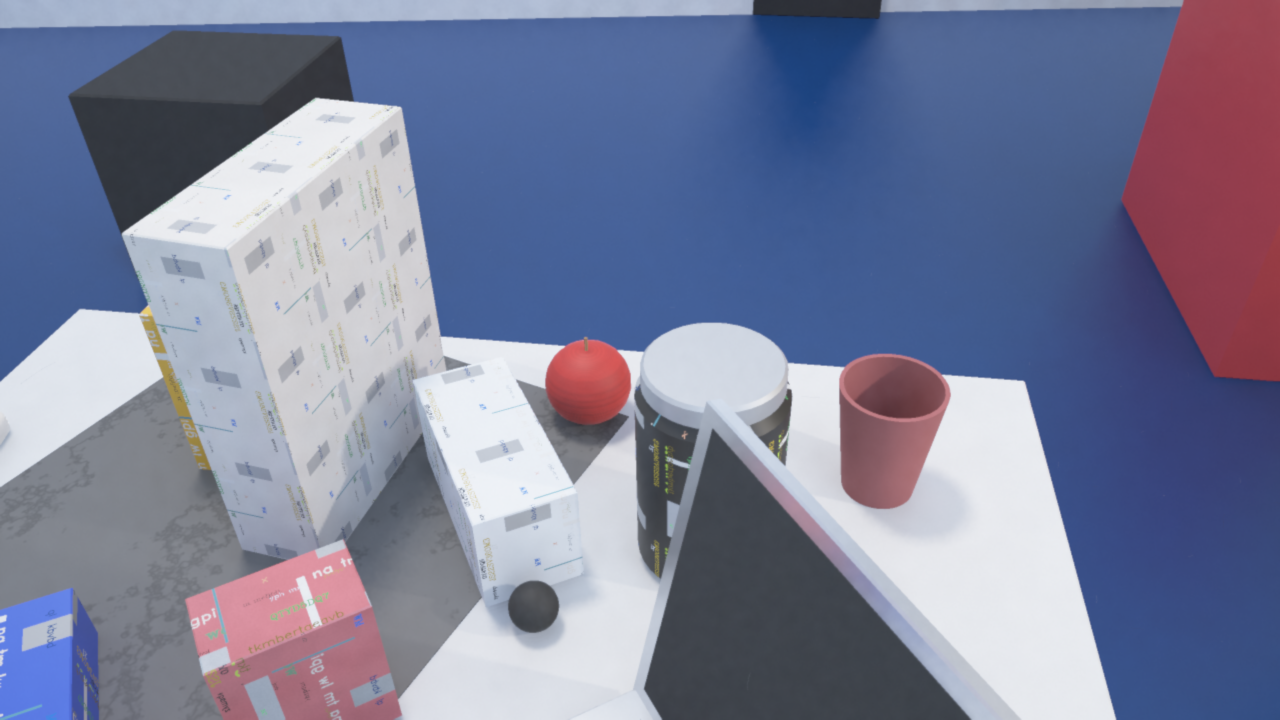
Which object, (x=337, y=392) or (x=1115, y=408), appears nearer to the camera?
(x=337, y=392)

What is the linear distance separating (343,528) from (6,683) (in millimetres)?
187

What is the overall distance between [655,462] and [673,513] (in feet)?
0.11

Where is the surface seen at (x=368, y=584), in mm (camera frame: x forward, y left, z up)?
(582, 163, -135)

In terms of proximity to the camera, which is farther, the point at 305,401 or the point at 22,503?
the point at 22,503

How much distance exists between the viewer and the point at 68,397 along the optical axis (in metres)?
0.73

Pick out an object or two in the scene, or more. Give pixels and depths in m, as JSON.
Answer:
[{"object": "ball", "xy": [533, 606], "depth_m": 0.535}, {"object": "box", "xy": [499, 479], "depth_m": 0.552}]

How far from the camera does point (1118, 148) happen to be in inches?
96.08

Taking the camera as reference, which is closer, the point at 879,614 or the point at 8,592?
the point at 879,614

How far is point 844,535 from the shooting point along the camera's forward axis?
35.4cm

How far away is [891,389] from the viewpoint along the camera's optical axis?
0.63 metres

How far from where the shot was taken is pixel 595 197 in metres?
2.27

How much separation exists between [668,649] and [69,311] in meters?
1.86

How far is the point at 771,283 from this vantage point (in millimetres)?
1960

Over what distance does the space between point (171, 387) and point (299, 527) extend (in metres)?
0.14

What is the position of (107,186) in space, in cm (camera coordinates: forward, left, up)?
(186.9, 102.7, 33.5)

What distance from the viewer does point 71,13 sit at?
3328mm

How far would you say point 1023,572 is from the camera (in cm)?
58.2
